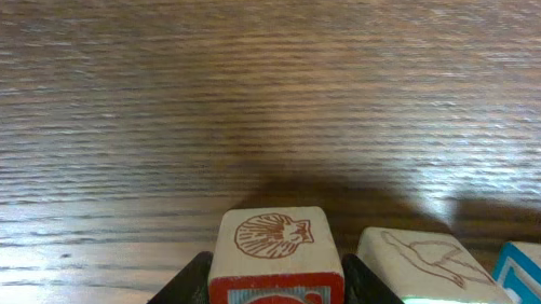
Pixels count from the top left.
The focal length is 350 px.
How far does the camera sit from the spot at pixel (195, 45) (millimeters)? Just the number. 90
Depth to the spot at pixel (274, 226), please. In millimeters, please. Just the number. 94
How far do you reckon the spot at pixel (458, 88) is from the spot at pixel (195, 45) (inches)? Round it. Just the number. 3
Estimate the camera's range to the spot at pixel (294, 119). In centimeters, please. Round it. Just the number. 10
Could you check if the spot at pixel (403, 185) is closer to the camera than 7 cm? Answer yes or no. No.
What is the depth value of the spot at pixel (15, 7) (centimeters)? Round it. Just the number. 9
